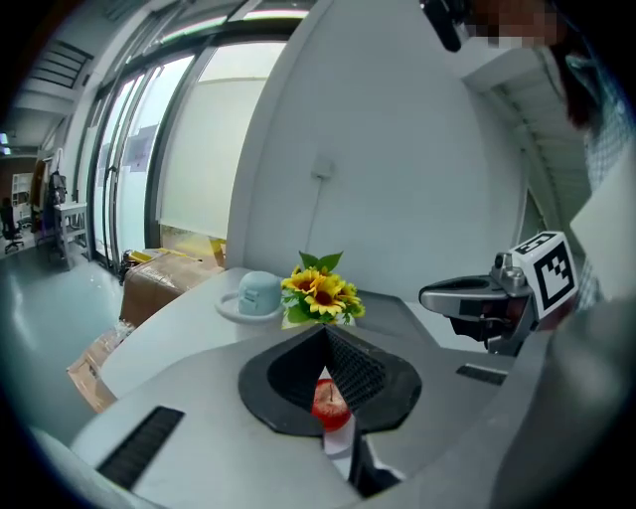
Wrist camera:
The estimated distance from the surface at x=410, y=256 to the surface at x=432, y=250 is 0.158 m.
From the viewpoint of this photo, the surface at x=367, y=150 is 0.592 m away.
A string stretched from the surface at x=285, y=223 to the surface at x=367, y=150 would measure 0.502 m.
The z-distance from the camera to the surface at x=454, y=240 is 0.743 m.
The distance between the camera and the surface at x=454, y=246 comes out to 0.753 m.
